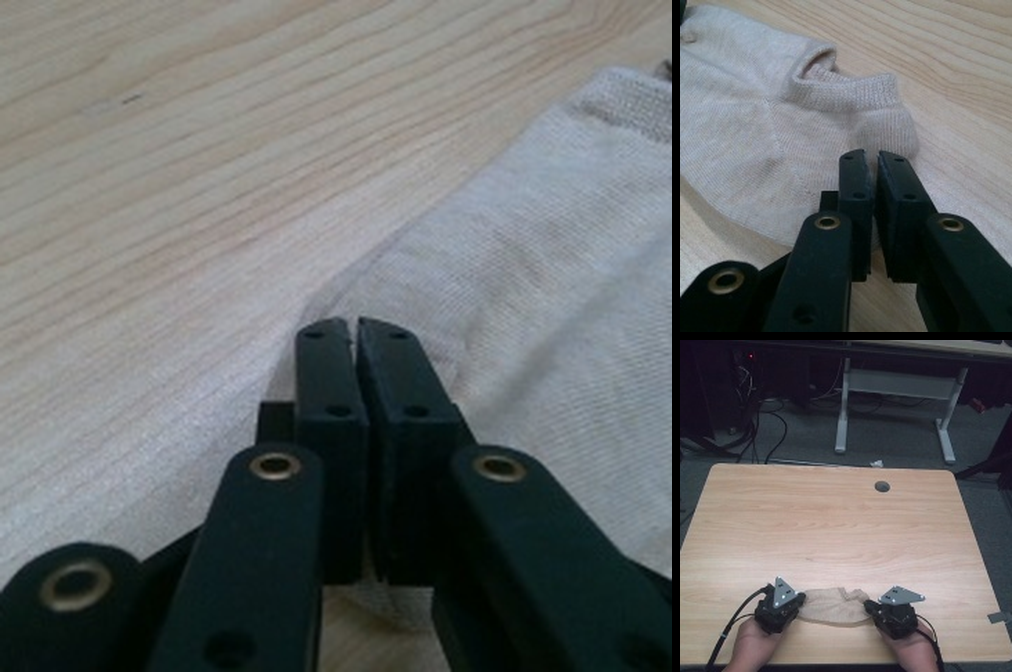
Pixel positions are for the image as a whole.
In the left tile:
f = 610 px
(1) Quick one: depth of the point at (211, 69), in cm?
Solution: around 17.5 cm
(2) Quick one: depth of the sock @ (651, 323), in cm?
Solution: around 11.1 cm
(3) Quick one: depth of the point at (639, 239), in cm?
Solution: around 13.1 cm
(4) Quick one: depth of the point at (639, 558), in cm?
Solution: around 9.4 cm
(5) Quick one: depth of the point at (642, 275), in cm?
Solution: around 12.1 cm
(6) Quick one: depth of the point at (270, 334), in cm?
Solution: around 12.9 cm
